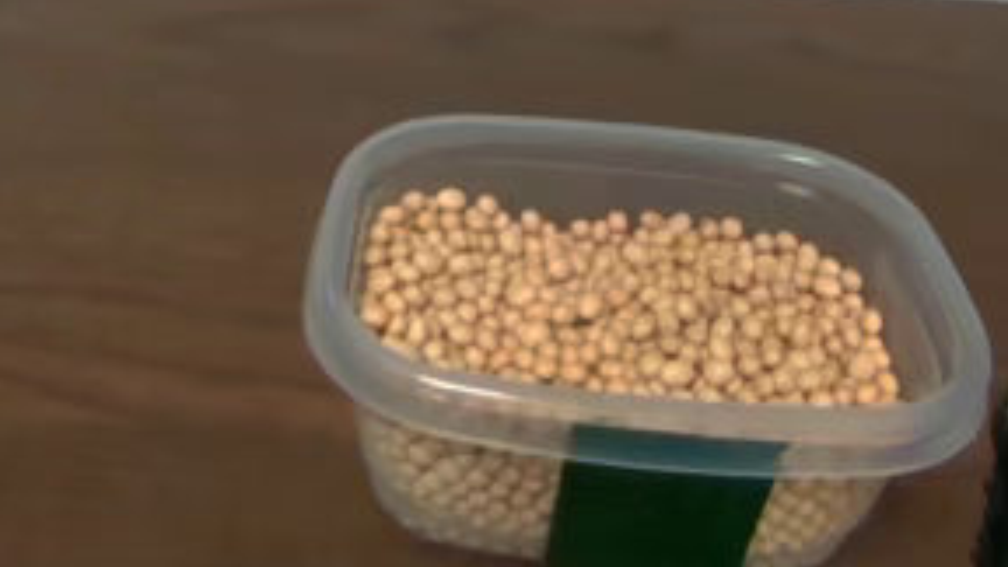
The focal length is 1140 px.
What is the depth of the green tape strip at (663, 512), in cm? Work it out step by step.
Actual span ≈ 4.6 cm
Edges: (561, 493), (754, 529)
Span in pixels = √((754 - 561)² + (529 - 493)²) = 196 px
Depth = focal length × actual span / span in pixels = 1140 × 4.6 / 196 = 26.8 cm
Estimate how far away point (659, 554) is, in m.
0.276
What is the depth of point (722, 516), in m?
0.263
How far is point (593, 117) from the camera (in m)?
0.484
